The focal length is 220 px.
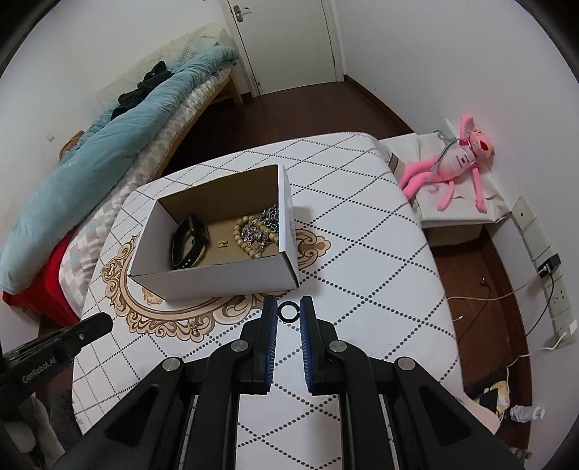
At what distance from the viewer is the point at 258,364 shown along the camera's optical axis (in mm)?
67

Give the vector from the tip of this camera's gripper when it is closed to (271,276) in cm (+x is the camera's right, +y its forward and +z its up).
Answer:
(-1.6, 7.2, 0.8)

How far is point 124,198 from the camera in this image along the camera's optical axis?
0.47 metres

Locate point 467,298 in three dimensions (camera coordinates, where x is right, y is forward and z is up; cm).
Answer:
(57.9, 53.2, -17.0)

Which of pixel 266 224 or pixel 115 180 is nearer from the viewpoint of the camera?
pixel 266 224

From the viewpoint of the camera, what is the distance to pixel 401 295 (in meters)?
0.20

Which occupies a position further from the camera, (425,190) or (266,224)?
(425,190)

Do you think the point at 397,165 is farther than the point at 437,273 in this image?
Yes

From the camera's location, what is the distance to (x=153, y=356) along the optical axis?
21.0cm

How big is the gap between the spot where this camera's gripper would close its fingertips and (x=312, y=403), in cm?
11.0

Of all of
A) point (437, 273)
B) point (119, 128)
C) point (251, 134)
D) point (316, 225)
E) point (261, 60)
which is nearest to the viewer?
point (437, 273)

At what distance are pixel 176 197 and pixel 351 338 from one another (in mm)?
261

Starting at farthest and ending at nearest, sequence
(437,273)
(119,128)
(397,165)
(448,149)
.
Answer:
(448,149)
(119,128)
(397,165)
(437,273)

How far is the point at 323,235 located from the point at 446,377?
205 millimetres

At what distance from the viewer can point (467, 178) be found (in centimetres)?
52.9

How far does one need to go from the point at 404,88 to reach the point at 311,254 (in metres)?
1.17

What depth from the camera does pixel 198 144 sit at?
146.0 cm

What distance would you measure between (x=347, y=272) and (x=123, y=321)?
0.31 m

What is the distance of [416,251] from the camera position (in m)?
0.22

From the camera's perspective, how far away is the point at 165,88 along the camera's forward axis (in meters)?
0.71

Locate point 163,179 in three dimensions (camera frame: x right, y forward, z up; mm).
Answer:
(-278, 427, 148)

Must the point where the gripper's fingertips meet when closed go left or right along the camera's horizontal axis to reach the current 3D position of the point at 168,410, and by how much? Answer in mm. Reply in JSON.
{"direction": "left", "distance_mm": 34}

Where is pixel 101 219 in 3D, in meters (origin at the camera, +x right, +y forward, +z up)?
(-0.460, 0.405, 0.064)

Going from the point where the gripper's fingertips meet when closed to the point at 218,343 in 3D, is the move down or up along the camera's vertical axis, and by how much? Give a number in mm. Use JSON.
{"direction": "down", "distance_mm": 66}

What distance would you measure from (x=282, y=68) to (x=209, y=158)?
1.25 metres

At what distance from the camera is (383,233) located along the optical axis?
239 millimetres
